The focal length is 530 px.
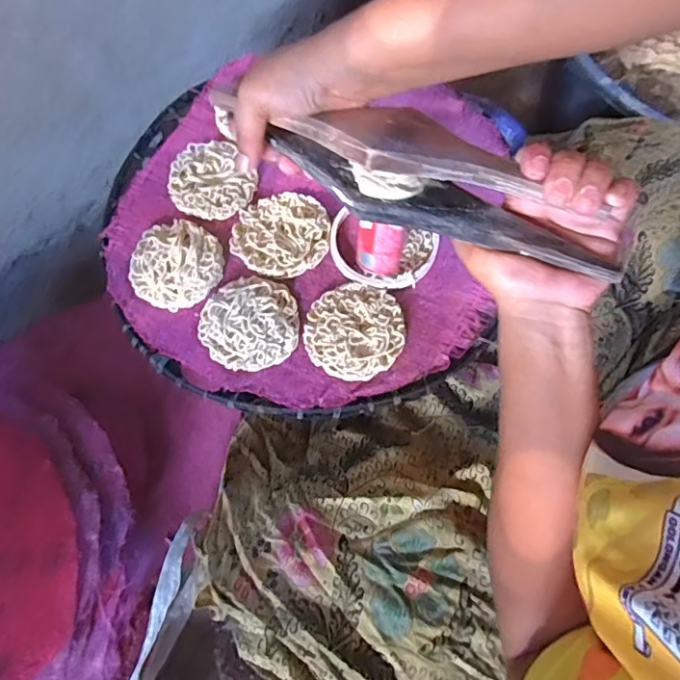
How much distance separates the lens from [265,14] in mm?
689

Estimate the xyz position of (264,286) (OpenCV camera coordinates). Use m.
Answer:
(-0.060, -0.042, 0.422)

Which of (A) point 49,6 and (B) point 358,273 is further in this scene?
(A) point 49,6

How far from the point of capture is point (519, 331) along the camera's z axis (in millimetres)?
330

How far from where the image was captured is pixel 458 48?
303 mm

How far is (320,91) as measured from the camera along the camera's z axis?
337 millimetres

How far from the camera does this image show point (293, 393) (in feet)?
1.312

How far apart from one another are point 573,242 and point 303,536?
263 millimetres

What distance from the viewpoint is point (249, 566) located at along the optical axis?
1.235 feet

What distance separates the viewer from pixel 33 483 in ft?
1.705

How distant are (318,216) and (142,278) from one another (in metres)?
0.151

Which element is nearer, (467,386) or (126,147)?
(467,386)

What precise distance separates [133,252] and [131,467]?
0.777 feet

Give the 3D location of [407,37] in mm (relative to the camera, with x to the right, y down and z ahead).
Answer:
(38, -171, 302)

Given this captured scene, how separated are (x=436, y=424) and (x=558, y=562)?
0.147m

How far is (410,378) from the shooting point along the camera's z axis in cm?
40.6

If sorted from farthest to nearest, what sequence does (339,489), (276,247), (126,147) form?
(126,147)
(276,247)
(339,489)

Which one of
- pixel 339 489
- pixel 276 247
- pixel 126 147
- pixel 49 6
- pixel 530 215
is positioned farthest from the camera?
pixel 126 147

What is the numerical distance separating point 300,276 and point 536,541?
0.832 ft

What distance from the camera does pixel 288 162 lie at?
1.263ft

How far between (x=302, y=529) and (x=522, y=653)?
0.156 m

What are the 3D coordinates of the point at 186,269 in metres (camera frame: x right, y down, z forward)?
(-0.123, -0.056, 0.426)

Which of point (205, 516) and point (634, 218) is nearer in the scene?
point (634, 218)
